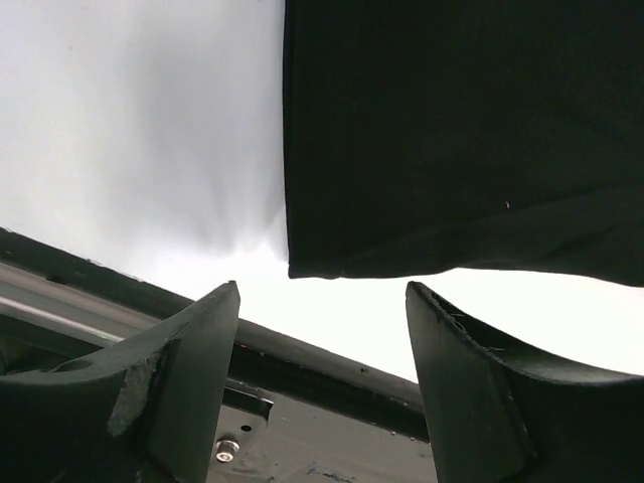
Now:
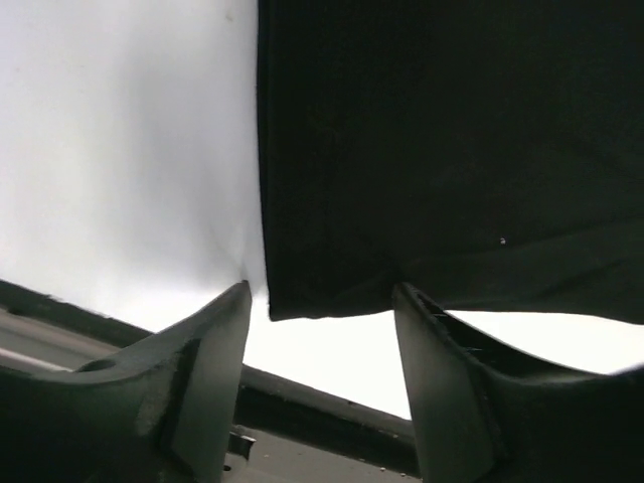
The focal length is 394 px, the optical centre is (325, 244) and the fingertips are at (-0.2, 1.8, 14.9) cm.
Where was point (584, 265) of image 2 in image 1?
[583, 228]
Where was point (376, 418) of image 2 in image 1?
[387, 385]
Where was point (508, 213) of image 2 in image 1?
[512, 179]
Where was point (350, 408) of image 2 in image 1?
[363, 375]
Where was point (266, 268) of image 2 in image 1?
[286, 226]
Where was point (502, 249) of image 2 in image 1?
[507, 213]
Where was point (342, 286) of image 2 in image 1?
[358, 247]
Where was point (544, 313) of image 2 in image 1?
[546, 273]
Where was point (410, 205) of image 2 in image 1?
[421, 172]
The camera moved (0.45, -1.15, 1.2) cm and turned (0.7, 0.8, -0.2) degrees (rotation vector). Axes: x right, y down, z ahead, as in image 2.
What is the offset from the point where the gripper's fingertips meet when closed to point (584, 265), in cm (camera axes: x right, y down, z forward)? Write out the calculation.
Same point in image 1: (583, 228)
Lens distortion: small
With the camera's turn undone = (583, 228) rotated by (-0.7, -0.8, 0.2) degrees = (575, 234)
Parallax in y = 234 − 265 = -31 px
Pixels from centre = 234 − 244 = -10 px
Depth = (focal length × move down − pixels from centre × move ahead) / parallax = (394 × (-1.15) − (-10) × 1.2) / (-31) = (-453.1 − (-12)) / (-31) = -441.1 / (-31) = 14.2 cm
Right of the camera = (x − centre x) × depth / focal length = (584 − 325) × 14.2 / 394 = 9.3 cm
Down from the camera = (y − centre y) × depth / focal length = (265 − 244) × 14.2 / 394 = 0.8 cm
Offset = (right, down, depth) − fingertips = (9.3, 0.8, 14.2) − (-0.2, 1.8, 14.9) = (9.5, -1.0, -0.7) cm
Would the fingertips close on that exact spot? no
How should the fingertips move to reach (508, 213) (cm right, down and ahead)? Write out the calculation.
Same point in image 1: (512, 179)
Lens distortion: small
With the camera's turn undone = (512, 179) rotated by (-0.7, -0.8, 0.2) degrees = (505, 185)
Parallax in y = 185 − 213 = -28 px
Pixels from centre = 185 − 244 = -59 px
Depth = (focal length × move down − pixels from centre × move ahead) / parallax = (394 × (-1.15) − (-59) × 1.2) / (-28) = (-453.1 − (-70.8)) / (-28) = -382.3 / (-28) = 13.7 cm
Right of the camera = (x − centre x) × depth / focal length = (508 − 325) × 13.7 / 394 = 6.4 cm
Down from the camera = (y − centre y) × depth / focal length = (213 − 244) × 13.7 / 394 = -1.1 cm
Offset = (right, down, depth) − fingertips = (6.4, -1.1, 13.7) − (-0.2, 1.8, 14.9) = (6.6, -2.9, -1.2) cm
Would the fingertips close on that exact spot? no
